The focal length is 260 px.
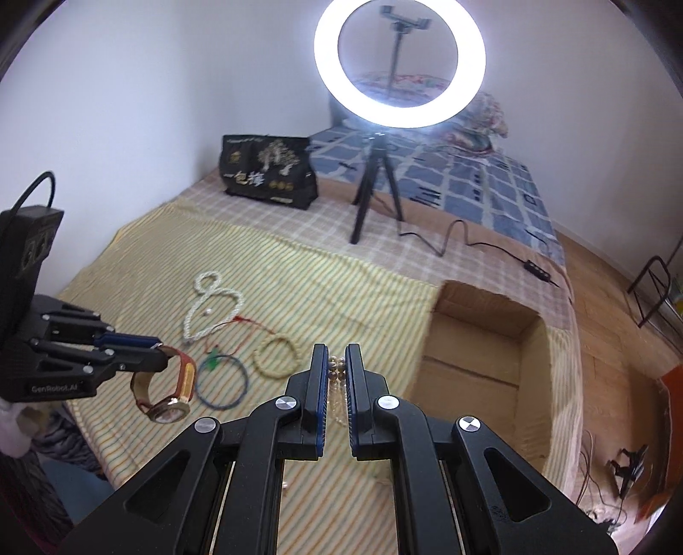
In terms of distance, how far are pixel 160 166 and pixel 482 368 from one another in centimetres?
77.2

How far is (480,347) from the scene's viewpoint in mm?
315

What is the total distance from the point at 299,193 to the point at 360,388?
49.0cm

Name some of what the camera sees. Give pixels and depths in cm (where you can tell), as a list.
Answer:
- black printed bag (267, 170): 51.0 cm
- loose pearl (208, 311): 34.6 cm
- cardboard box (482, 366): 29.6 cm
- black tripod (367, 186): 43.7 cm
- small pearl strand (333, 364)

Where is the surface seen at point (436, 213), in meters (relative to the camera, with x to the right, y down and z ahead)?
(0.227, -0.159, 0.551)

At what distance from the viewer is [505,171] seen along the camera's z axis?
0.94 metres

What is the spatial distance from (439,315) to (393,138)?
965mm

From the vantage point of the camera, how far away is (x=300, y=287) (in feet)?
1.27

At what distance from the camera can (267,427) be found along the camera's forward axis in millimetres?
64

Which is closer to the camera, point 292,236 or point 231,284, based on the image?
point 231,284

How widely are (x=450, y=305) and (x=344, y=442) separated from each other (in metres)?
0.23

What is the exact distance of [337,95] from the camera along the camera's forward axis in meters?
0.35

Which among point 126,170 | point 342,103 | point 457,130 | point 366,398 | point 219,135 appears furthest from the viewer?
point 457,130

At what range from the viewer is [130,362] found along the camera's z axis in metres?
0.13

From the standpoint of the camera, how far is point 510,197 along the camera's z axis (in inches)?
29.04

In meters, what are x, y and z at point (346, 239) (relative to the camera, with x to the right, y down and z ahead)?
(0.018, -0.080, 0.474)

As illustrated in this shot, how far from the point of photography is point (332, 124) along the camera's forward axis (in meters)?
1.13

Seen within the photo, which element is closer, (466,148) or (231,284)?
(231,284)
